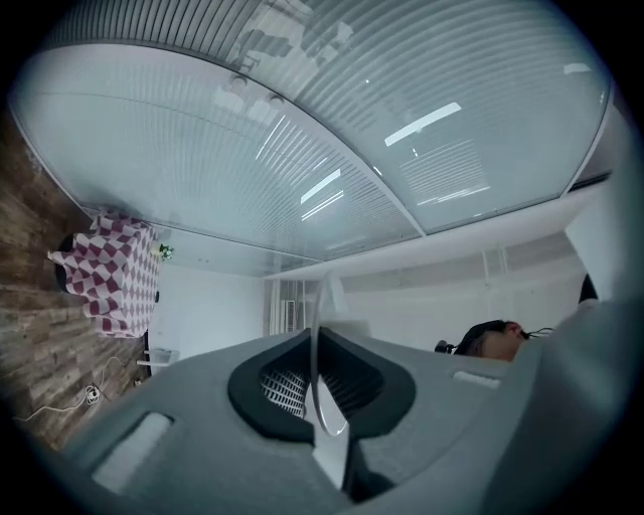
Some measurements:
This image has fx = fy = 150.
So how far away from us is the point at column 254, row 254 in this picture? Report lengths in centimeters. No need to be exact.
161

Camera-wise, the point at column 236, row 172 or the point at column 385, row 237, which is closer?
point at column 236, row 172

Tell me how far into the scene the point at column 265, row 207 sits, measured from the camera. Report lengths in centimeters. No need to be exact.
76

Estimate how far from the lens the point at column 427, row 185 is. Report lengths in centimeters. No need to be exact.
55

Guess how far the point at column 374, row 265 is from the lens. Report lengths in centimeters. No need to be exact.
195

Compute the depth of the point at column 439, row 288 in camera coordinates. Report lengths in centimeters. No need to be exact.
169

